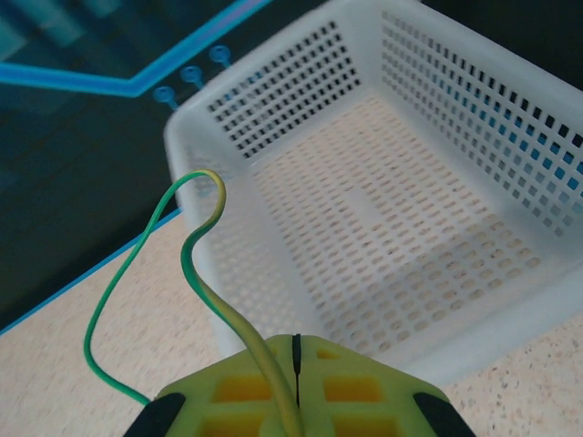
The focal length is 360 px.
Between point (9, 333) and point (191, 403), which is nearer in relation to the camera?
point (191, 403)

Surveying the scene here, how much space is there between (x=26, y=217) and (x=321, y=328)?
0.371 metres

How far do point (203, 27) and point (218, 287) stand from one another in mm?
259

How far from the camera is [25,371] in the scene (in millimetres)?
443

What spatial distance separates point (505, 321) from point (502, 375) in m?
0.104

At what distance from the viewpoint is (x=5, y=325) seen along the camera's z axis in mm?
522

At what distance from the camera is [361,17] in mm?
365

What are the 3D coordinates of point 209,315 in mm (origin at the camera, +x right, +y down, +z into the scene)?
(-87, 97, 369)

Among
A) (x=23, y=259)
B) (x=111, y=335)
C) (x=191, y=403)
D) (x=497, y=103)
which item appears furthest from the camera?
(x=23, y=259)

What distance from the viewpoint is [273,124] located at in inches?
16.49

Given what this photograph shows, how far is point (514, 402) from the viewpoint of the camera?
234 millimetres

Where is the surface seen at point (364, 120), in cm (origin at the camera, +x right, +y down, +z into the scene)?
(8.1, -11.5, 40.3)

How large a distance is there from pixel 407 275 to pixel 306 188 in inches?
5.74

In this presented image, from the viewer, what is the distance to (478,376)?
0.249 m

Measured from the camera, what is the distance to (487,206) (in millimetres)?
298

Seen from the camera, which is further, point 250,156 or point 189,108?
point 250,156

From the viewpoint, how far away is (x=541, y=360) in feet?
0.782
